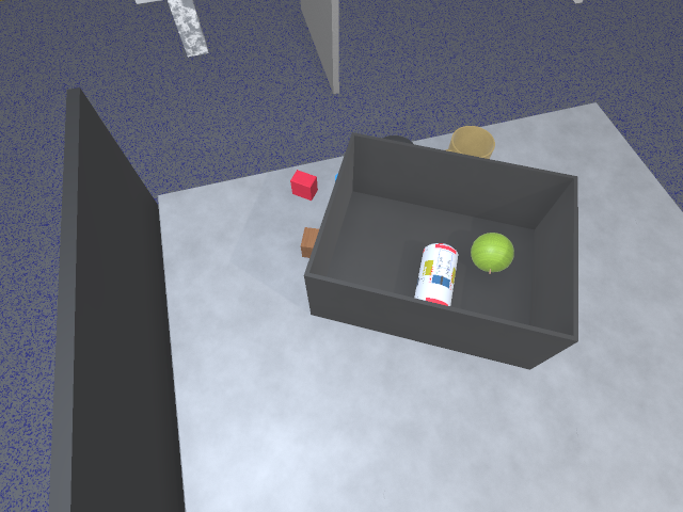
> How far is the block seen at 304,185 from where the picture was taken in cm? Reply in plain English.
86.6 cm.
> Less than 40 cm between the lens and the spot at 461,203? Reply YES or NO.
NO
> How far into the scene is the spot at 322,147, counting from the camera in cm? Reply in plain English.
That's 203.2 cm.
